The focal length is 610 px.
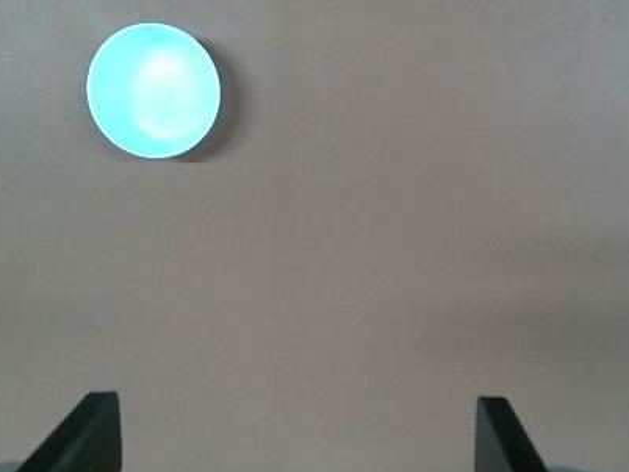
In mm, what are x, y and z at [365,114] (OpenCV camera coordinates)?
(49, -117, 575)

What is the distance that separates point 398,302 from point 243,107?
9.68 inches

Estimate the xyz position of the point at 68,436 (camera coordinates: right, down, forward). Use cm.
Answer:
(-5.1, 4.2, 13.2)

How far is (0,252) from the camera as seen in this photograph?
0.624 m

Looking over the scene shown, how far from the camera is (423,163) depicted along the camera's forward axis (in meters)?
0.581

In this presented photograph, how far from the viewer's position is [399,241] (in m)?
0.597

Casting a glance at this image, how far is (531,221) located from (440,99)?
5.89 inches

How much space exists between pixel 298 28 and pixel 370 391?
0.369 metres

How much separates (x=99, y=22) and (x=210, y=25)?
0.350 ft

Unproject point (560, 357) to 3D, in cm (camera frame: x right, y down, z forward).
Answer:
(25.0, 12.2, 61.1)

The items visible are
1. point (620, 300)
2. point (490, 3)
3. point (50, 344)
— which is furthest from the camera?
point (50, 344)

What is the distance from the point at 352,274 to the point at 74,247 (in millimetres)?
280

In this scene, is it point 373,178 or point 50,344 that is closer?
point 373,178

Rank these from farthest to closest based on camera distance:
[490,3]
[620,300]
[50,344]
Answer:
[50,344] > [620,300] > [490,3]

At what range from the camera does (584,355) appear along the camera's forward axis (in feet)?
1.998

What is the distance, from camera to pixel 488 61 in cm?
55.7

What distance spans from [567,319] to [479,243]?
120mm

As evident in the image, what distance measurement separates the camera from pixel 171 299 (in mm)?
623

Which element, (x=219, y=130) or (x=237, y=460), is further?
(x=237, y=460)

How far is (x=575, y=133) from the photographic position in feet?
1.856

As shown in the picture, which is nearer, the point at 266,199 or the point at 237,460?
the point at 266,199

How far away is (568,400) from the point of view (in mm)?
619

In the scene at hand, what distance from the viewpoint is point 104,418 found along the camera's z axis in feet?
0.477
